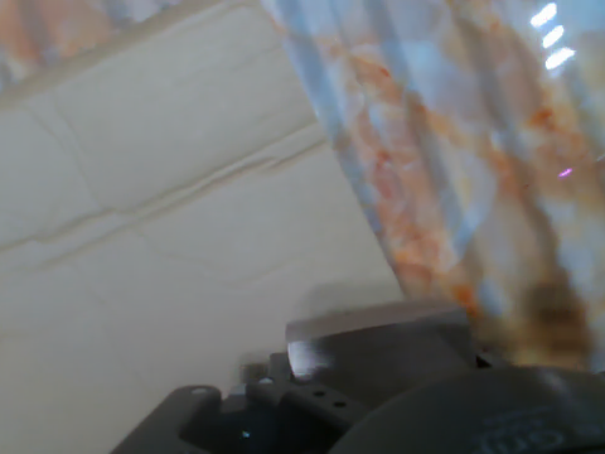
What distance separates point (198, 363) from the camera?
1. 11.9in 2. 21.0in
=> 1
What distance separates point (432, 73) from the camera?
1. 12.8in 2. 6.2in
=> 1
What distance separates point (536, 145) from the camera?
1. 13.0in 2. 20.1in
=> 1
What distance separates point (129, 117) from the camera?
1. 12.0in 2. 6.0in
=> 1
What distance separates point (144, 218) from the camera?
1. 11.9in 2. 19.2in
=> 1
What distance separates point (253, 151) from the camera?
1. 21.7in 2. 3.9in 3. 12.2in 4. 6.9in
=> 3
